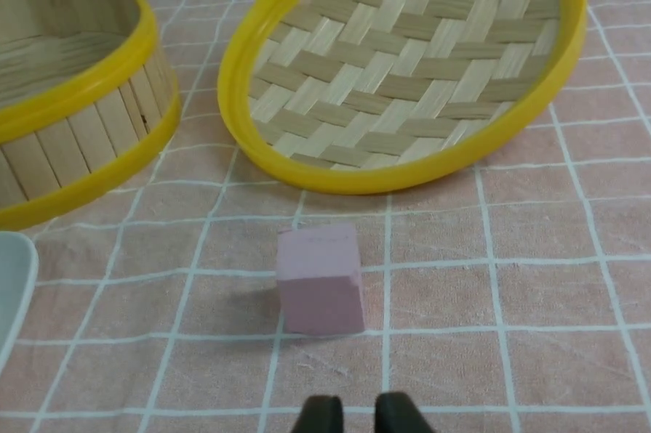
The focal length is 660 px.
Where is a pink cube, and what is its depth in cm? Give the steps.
Pixel: (318, 274)
Edges: (315, 227), (324, 335)
Span in the image = √((324 - 315)² + (335 - 227)²) = 108 px
Real span ≈ 4.7 cm
Distance = focal length × real span / span in the image = 660 × 4.7 / 108 = 28.7 cm
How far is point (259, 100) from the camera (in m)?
0.430
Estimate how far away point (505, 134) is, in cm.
33.4
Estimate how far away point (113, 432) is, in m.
0.263
